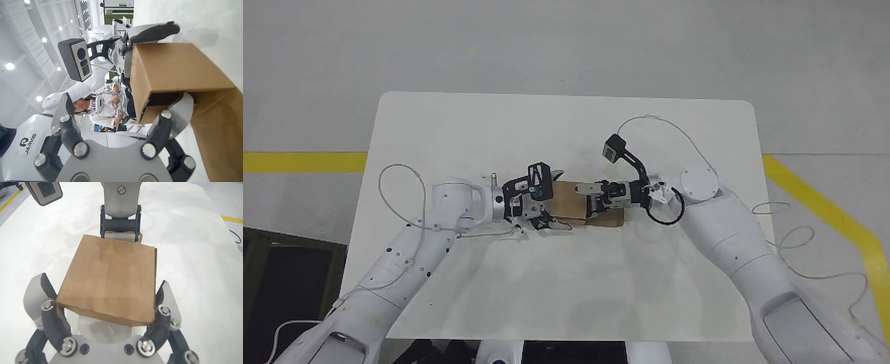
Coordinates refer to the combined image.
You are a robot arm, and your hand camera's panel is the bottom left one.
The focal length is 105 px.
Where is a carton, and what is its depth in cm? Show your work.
Pixel: (110, 281)
Opposite edges: (68, 269), (154, 290)
Size in the image = sqrt((154 - 68)^2 + (290 - 269)^2) = 89 px
True size: about 8.1 cm
Distance = focal length * true size / size in the image = 105 * 8.1 / 89 = 9.6 cm
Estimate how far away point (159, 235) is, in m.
0.234
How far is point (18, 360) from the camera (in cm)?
5.8
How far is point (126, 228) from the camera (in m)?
0.128
